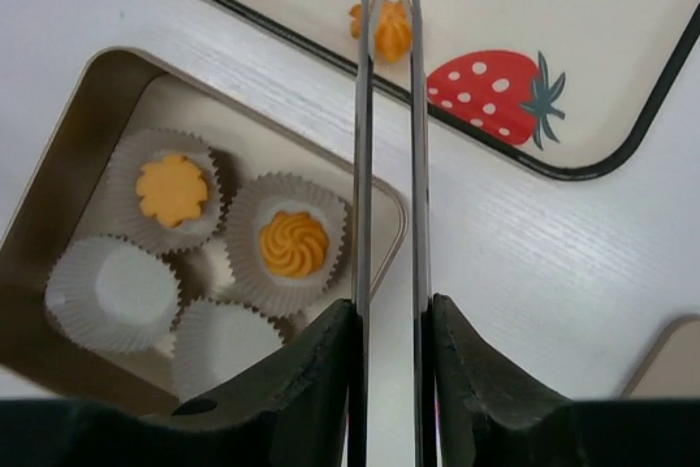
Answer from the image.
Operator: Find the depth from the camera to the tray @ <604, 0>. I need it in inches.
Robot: about 11.9 in
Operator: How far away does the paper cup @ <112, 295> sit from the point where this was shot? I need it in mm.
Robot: about 317 mm
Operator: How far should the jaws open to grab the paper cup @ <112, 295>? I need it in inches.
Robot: about 2.9 in
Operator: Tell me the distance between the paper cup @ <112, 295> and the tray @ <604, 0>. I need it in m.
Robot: about 0.349 m
